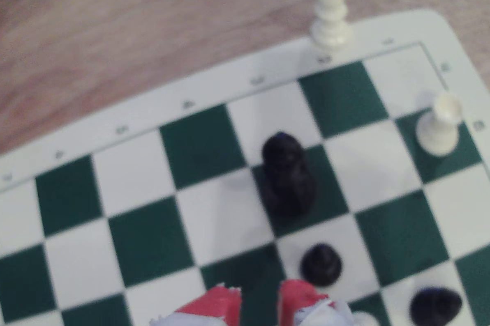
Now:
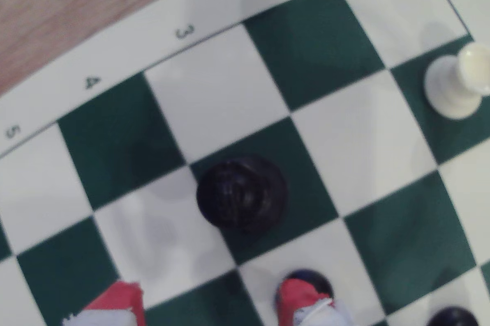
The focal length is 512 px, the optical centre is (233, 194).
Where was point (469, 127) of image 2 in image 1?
[447, 161]
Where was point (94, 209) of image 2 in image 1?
[177, 190]
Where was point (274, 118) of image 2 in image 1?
[311, 144]
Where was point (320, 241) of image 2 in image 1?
[335, 227]
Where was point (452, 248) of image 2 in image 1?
[432, 244]
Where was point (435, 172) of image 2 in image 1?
[420, 189]
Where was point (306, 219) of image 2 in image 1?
[327, 211]
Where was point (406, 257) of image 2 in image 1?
[396, 246]
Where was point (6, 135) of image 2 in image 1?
[116, 131]
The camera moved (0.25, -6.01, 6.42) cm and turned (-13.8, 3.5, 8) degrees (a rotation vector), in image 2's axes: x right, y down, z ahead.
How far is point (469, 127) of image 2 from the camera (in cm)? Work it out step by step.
Same point in image 1: (447, 161)
Lens distortion: too large to triangulate
Depth by eye ~ 15.6 cm
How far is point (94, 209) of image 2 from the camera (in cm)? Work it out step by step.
Same point in image 1: (177, 190)
Lens distortion: too large to triangulate
Depth by eye ~ 17.0 cm
